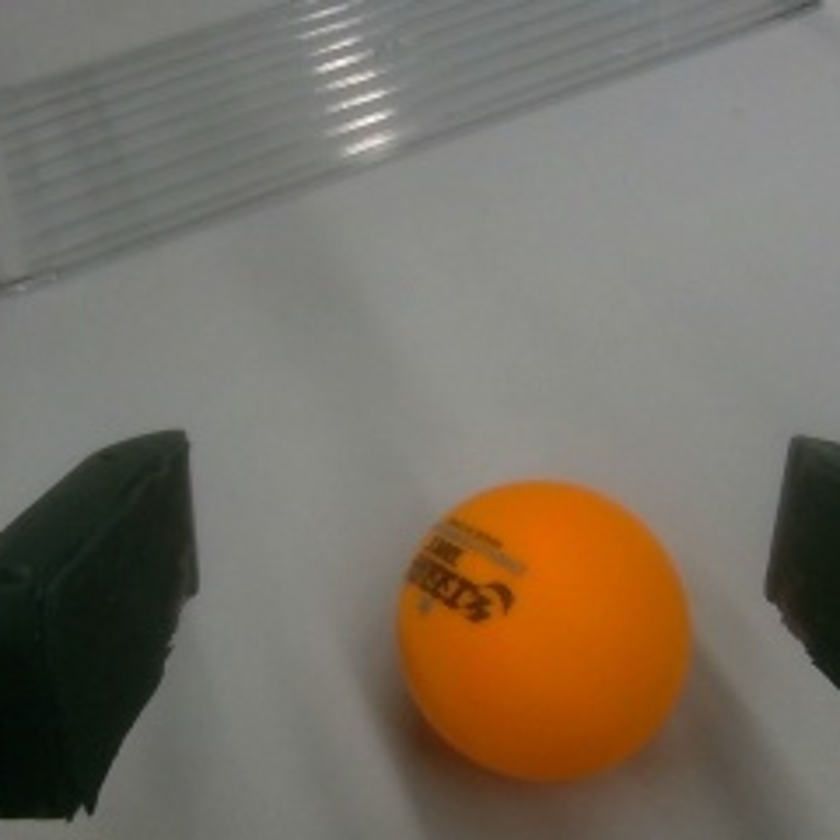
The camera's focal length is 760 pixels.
Looking at the picture, what's the actual width of the orange ball? Tell me briefly.
Answer: 3.7 cm
What's the depth to the orange ball? Tell me briefly.
Answer: Somewhere near 9.0 cm.
